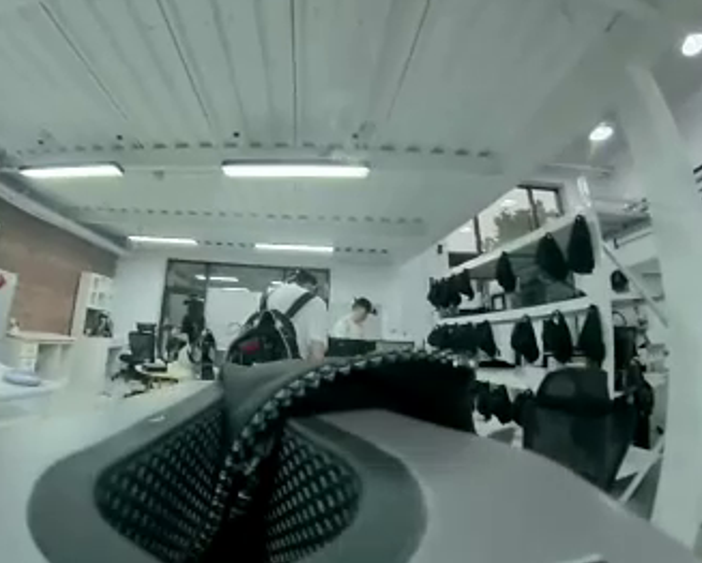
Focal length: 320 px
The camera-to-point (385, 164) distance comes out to 9.8 ft.
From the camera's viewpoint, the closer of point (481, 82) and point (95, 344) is point (481, 82).
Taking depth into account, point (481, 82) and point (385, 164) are 3.7 ft apart.
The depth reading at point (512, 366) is 8.9 ft.
